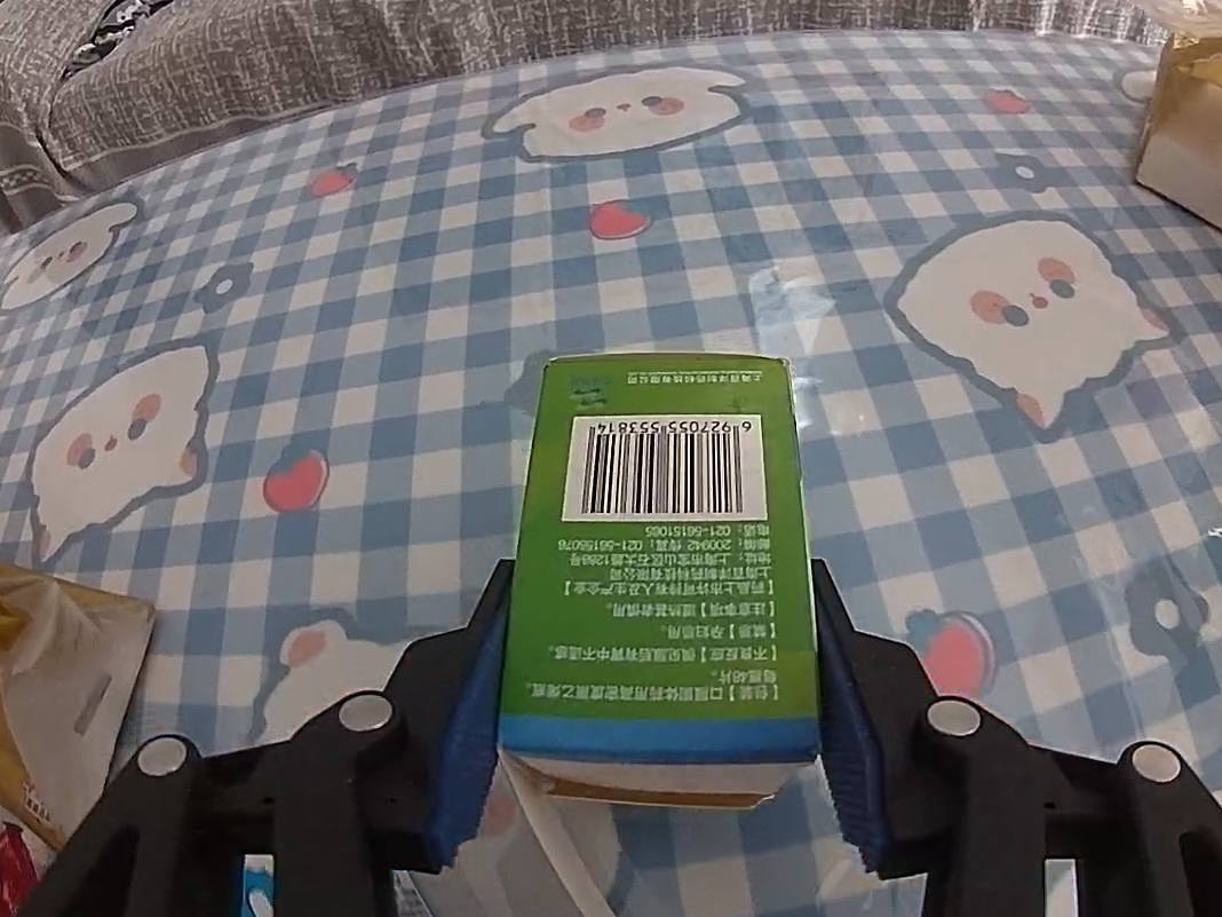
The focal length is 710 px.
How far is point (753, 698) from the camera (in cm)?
9.3
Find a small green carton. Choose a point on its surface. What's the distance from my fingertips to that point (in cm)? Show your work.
Where the fingertips would meet: at (673, 601), depth ~ 12.9 cm
Small green carton: at (659, 655), depth ~ 9.8 cm
Forward = object depth - fingertip depth = 9.8 - 12.9 = -3.1 cm
Right of the fingertips ~ -0.2 cm
Down from the fingertips ~ -0.1 cm
Straight-line distance = sqrt(forward**2 + right**2 + down**2) = sqrt((-3.1)**2 + (-0.2)**2 + (-0.1)**2) = 3.1 cm
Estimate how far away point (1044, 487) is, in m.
0.179
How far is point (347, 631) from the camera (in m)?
0.165
